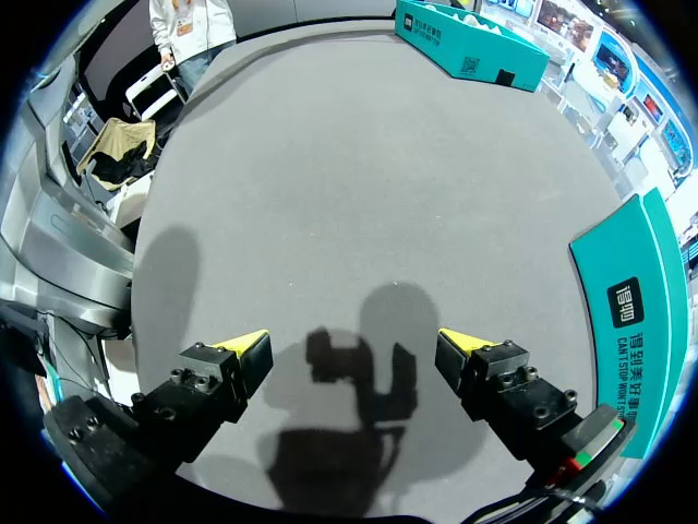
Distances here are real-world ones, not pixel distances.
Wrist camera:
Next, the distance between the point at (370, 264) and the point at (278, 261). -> ~9.1 centimeters
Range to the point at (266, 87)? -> ~35.4 centimeters
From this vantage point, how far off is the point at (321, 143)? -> ~28.0 centimeters
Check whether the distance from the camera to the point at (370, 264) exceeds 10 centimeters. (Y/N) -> Y
